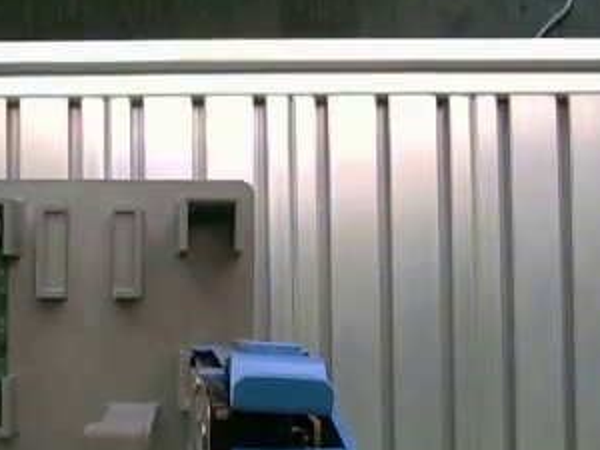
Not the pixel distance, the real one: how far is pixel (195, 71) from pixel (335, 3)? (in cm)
93.4 centimeters
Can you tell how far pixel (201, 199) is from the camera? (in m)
0.474 meters
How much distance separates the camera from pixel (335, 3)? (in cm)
140.3 centimeters
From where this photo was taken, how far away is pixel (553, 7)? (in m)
1.456 meters
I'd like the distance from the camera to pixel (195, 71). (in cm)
52.0 centimeters
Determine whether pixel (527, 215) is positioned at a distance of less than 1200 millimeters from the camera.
Yes
